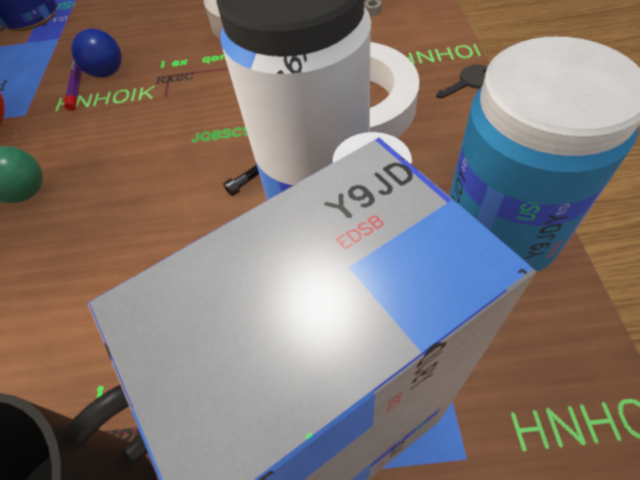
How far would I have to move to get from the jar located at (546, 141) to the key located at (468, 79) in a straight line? 218 mm.
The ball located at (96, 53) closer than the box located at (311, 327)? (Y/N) N.
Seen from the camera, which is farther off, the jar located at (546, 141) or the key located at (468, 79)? The key.
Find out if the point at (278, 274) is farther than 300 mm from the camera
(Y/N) N.
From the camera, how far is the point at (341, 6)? 182 mm.
